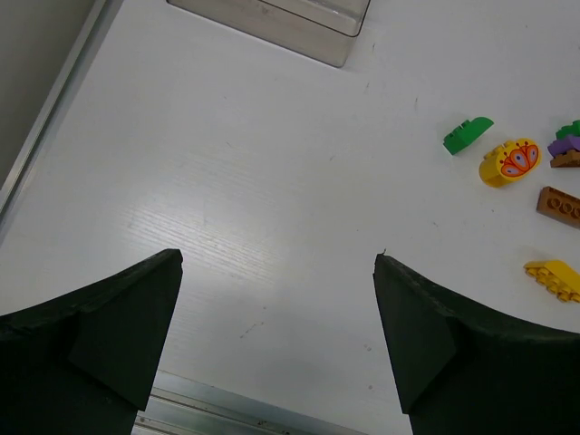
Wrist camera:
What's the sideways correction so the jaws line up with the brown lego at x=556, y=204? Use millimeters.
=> My estimate is 330 millimeters right.
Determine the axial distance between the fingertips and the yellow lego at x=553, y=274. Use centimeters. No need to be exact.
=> Estimated 12 centimeters.
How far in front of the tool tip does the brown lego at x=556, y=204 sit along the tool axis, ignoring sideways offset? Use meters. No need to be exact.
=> Something like 0.21 meters.
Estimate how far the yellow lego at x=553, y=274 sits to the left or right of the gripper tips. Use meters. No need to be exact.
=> 0.30 meters right, approximately.
